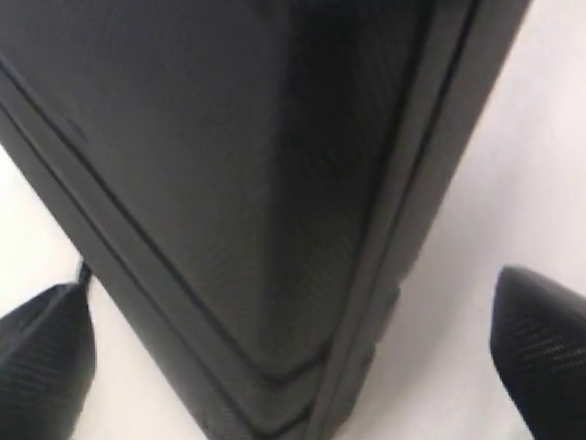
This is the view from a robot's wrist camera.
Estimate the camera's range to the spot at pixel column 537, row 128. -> about 10.4 inches
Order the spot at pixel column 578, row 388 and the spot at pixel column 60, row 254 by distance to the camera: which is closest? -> the spot at pixel column 578, row 388
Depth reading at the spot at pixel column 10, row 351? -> about 3.5 inches
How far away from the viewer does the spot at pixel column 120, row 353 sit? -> about 11.4 inches
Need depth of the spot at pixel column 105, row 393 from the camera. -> about 11.1 inches
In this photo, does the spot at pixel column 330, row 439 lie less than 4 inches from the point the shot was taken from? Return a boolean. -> false
